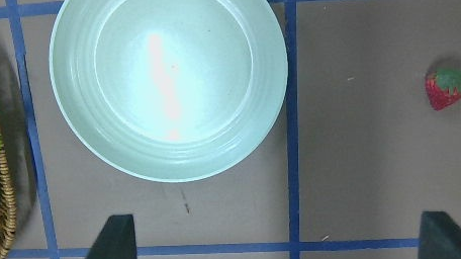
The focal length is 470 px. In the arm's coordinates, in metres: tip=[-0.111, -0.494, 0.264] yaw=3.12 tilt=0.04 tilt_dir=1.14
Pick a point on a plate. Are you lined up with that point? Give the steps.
Plate: at (168, 48)
Spot straight below the gripper: (267, 86)
Offset right in the image ~ -0.084 m
Offset up in the image ~ 0.032 m
Image right, in the arm's axes = (cos(yaw), sin(yaw)) = (cos(3.12), sin(3.12)) = (-1.000, 0.022)
Image up, in the arm's axes = (-sin(yaw), cos(yaw)) = (-0.022, -1.000)
Move = offset right * image right + offset up * image up = -0.084 * (-1.000, 0.022) + 0.032 * (-0.022, -1.000) = (0.083, -0.034) m
Target = tip + move = (-0.111, -0.494) + (0.083, -0.034) = (-0.028, -0.528) m
Distance to move = sqrt(0.083**2 + (-0.034)**2) = 0.090 m
Lined up (within 0.02 m)? 0.090 >= 0.02, so no
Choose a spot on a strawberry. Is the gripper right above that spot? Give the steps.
Strawberry: at (444, 83)
Spot straight below the gripper: (267, 86)
Offset right in the image ~ 0.144 m
Offset up in the image ~ 0.002 m
Image right, in the arm's axes = (cos(yaw), sin(yaw)) = (cos(3.12), sin(3.12)) = (-1.000, 0.022)
Image up, in the arm's axes = (-sin(yaw), cos(yaw)) = (-0.022, -1.000)
Move = offset right * image right + offset up * image up = 0.144 * (-1.000, 0.022) + 0.002 * (-0.022, -1.000) = (-0.144, 0.001) m
Target = tip + move = (-0.111, -0.494) + (-0.144, 0.001) = (-0.255, -0.493) m
Distance to move = sqrt((-0.144)**2 + 0.001**2) = 0.144 m
Lined up (within 0.02 m)? 0.144 >= 0.02, so no
